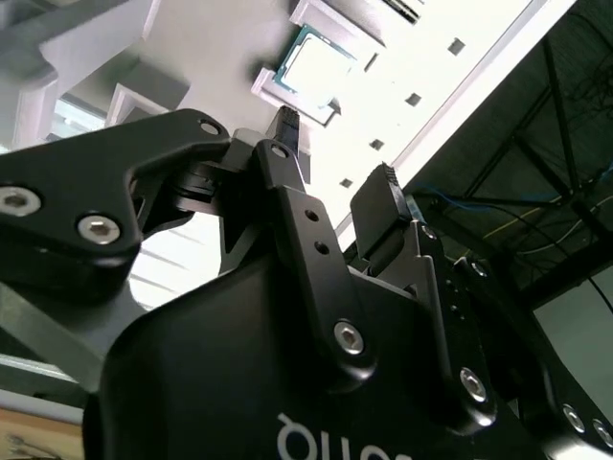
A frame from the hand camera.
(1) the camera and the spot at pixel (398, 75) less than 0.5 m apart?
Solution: Yep
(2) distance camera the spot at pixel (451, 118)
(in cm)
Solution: 26.4 cm
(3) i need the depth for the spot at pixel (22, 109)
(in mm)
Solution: 111 mm
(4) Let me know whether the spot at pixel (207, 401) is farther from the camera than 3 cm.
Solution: Yep
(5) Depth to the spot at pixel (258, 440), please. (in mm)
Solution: 55 mm
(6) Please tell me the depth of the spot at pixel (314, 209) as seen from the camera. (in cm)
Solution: 9.9 cm
